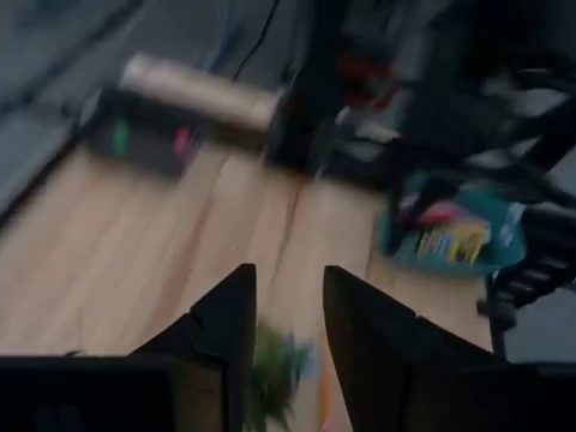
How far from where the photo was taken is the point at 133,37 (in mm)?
2428

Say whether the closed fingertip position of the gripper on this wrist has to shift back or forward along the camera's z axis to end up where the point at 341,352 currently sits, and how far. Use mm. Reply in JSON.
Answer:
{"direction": "back", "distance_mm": 19}

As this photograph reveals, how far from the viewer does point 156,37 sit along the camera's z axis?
248.3cm

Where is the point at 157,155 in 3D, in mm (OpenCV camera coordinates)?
(-228, -106, 666)

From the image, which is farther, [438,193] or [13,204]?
[13,204]

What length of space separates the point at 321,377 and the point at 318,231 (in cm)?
23.6

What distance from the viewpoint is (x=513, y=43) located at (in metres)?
0.285

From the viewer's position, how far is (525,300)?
0.846 metres

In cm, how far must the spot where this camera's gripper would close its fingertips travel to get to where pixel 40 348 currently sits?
46.9

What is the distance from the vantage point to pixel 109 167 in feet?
2.090

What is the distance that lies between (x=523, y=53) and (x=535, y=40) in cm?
1.4

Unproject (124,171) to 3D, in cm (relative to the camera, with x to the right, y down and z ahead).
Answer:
(-27.7, -7.6, 63.9)

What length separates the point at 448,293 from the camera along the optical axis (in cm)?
62.8

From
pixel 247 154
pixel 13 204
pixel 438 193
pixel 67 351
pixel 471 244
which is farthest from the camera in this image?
pixel 247 154

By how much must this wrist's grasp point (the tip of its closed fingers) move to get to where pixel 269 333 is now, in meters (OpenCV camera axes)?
(-0.024, 0.114, 0.333)

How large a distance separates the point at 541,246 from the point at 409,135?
54.7 centimetres

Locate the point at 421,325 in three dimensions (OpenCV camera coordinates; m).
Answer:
(0.024, 0.020, 0.072)

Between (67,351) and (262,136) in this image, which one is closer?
(67,351)

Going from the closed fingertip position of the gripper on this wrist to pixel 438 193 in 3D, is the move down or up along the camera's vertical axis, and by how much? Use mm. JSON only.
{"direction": "up", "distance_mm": 41}

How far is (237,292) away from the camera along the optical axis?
8.5 cm

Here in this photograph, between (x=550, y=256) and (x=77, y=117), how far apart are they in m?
0.880

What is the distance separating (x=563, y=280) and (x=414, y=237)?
0.384m

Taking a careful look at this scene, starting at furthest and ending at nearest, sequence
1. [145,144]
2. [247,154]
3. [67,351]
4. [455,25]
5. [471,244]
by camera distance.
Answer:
[247,154] > [145,144] > [471,244] > [67,351] > [455,25]

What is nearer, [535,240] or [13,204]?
[13,204]

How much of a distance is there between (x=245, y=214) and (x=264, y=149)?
0.497 ft

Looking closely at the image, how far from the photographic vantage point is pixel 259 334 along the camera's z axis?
435 mm

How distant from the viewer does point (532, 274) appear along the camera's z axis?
785mm
